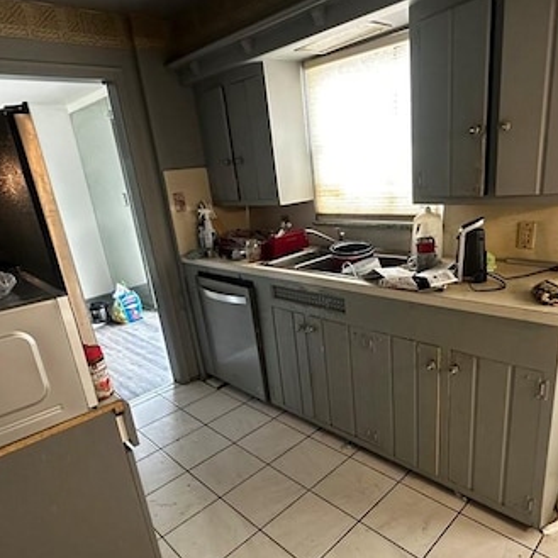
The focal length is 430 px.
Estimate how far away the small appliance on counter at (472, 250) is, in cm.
172.9
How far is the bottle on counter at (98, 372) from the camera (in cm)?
120.0
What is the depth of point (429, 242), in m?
2.05
